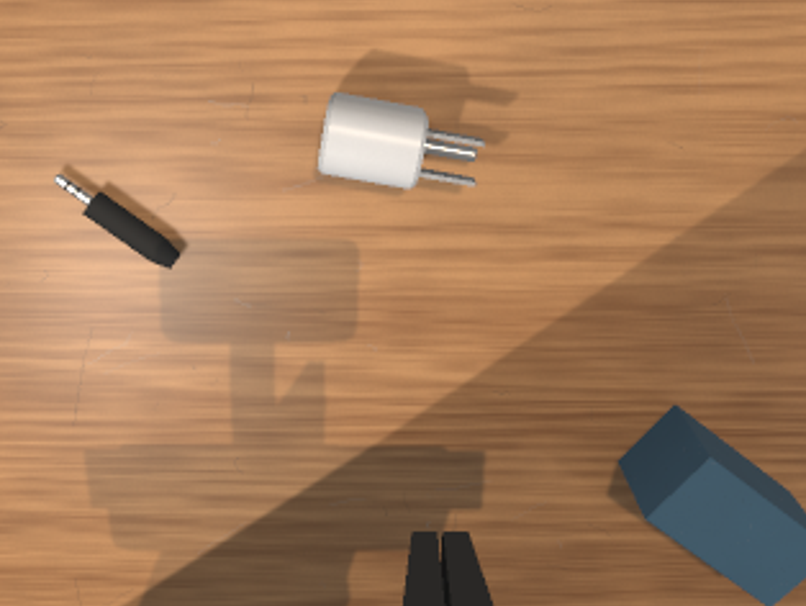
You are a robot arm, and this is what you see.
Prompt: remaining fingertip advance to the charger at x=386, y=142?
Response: 7.5 inches ahead.

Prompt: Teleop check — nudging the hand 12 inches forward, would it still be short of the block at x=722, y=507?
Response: No.

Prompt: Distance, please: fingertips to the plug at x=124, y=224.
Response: 9.2 inches.

